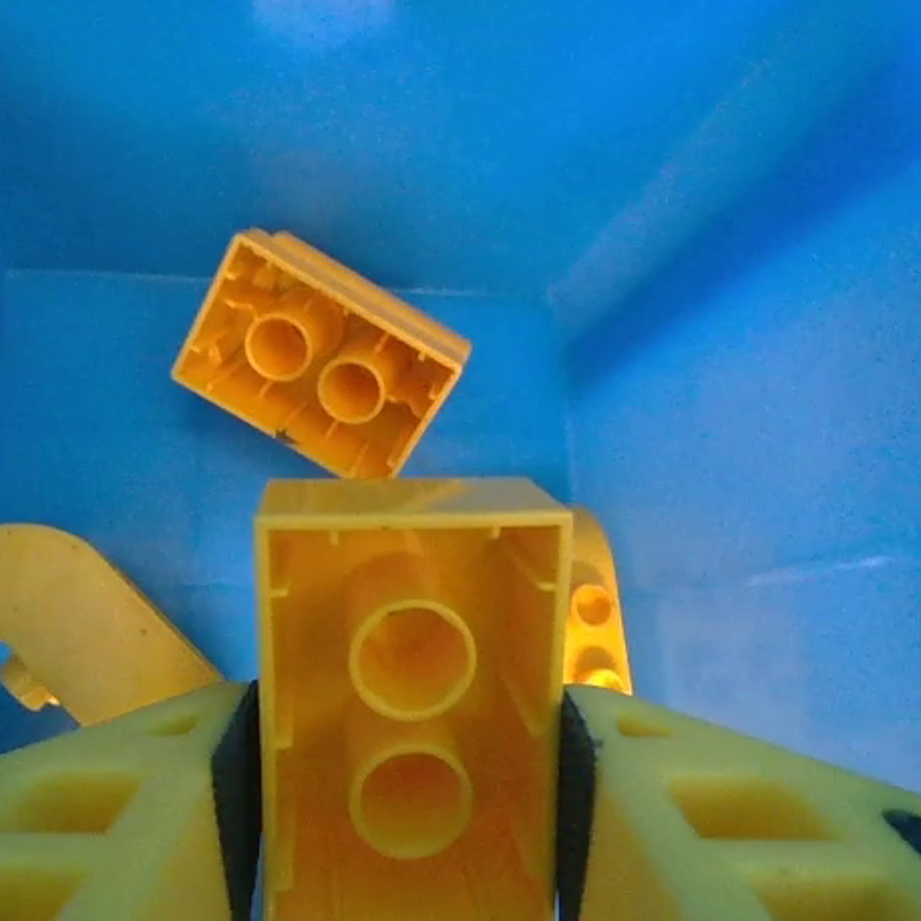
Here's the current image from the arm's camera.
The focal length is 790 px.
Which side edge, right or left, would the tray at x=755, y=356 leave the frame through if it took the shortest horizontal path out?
right
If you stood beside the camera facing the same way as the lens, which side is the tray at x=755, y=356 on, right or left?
right
